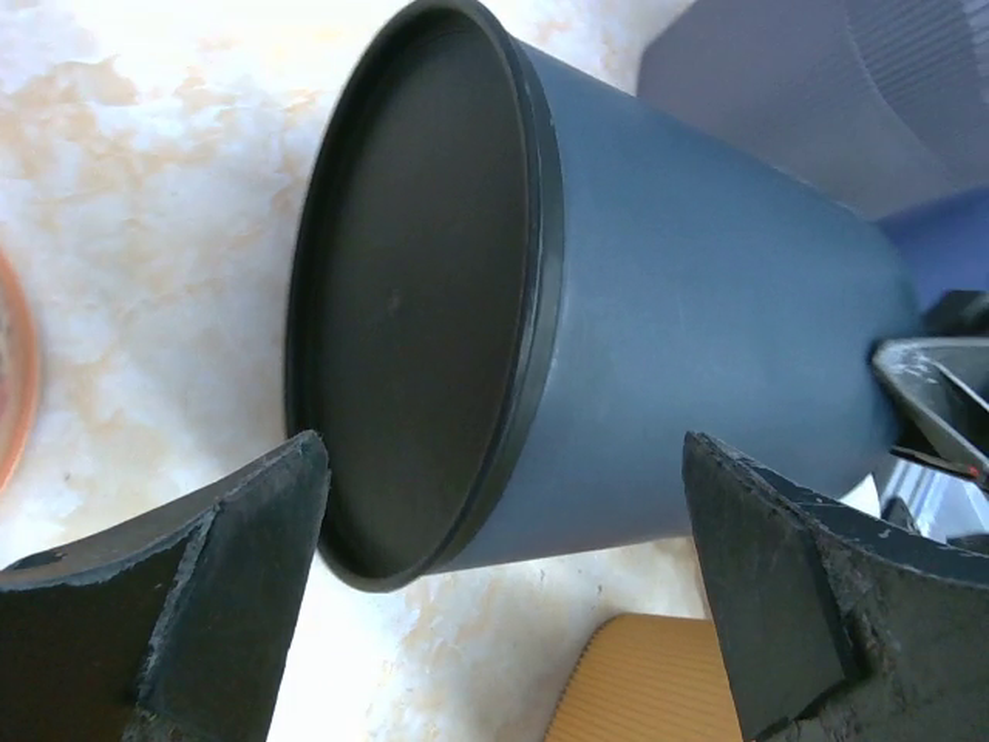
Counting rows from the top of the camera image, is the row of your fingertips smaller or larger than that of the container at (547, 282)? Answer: larger
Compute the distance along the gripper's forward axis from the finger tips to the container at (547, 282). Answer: 4.3 centimeters
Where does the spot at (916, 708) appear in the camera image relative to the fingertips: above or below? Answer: below
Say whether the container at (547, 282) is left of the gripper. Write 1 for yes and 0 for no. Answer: 0
